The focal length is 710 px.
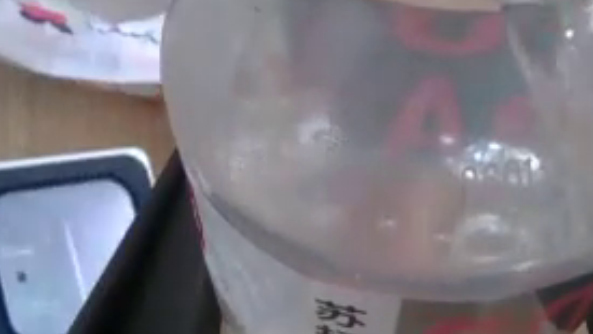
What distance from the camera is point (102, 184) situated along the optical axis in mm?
334

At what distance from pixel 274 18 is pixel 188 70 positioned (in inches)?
0.56

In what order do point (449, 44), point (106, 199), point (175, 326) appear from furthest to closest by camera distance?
point (106, 199) > point (175, 326) > point (449, 44)

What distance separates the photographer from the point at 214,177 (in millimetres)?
78

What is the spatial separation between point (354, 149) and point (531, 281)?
2.4 cm

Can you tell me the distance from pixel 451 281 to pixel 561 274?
0.013 metres

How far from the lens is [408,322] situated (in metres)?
0.078

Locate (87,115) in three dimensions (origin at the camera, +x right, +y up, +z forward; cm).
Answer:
(-12.1, 3.0, 41.9)

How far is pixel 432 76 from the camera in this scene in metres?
0.066

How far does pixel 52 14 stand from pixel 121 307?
0.295 meters

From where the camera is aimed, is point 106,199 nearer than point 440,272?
No

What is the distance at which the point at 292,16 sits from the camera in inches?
2.72

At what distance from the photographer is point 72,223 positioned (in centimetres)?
31.9

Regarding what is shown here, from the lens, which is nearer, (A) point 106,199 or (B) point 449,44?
(B) point 449,44

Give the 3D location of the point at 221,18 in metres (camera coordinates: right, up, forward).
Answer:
(-0.008, 0.016, 0.076)

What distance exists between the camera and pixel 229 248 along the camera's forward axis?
0.276 ft

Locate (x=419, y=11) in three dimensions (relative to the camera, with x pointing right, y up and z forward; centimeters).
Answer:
(1.1, 1.4, 6.4)

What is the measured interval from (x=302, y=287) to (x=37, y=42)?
0.293 meters

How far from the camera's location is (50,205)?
0.315m

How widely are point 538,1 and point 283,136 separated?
0.028m

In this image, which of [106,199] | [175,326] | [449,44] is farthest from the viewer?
[106,199]

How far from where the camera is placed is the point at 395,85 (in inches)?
2.64
